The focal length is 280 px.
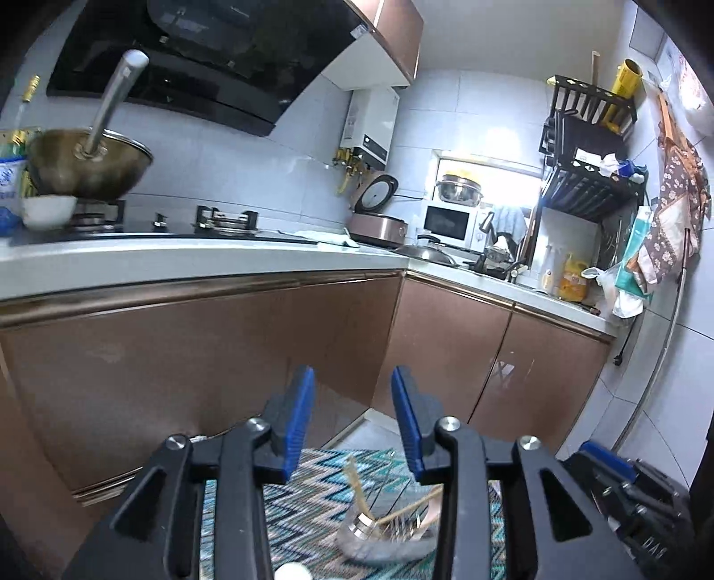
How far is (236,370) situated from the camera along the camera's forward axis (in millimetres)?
476

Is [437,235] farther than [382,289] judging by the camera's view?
Yes

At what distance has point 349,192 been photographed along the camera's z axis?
4.967ft

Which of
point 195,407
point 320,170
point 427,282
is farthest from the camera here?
point 320,170

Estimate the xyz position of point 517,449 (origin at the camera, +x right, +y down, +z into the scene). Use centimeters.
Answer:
(4.9, 4.4, 6.2)

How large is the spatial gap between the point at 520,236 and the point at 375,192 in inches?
32.61

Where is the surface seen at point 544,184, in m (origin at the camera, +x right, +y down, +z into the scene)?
(0.921, -0.558, 0.997)

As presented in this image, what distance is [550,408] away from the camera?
2.646ft

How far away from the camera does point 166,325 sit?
12.94 inches

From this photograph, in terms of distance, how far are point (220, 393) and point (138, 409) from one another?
0.17 meters

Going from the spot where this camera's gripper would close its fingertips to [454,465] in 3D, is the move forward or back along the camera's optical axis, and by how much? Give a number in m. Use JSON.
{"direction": "back", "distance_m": 0.068}

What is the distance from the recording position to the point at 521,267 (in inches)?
48.03

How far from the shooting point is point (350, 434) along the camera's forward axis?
1130 millimetres

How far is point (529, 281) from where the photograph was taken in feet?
4.17

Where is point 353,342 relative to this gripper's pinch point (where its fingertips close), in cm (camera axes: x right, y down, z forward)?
(0.0, 9.9, 73.7)

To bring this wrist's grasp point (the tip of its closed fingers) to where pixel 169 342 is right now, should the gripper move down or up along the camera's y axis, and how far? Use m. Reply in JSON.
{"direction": "down", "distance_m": 0.027}

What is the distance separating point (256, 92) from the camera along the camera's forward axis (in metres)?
0.69

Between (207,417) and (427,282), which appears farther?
(427,282)

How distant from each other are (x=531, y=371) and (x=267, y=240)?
3.214ft

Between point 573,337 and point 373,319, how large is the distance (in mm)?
757

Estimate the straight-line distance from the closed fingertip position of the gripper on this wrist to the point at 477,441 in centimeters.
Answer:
7.2

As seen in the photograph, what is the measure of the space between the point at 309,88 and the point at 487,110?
107.2 cm

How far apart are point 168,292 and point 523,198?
1700 mm

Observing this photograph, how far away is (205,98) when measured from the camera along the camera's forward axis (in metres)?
0.60

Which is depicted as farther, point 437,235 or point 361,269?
point 437,235

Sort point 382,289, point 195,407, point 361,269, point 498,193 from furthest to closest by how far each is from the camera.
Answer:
point 498,193, point 382,289, point 361,269, point 195,407

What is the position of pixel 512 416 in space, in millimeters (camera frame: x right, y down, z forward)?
(635, 459, 891)
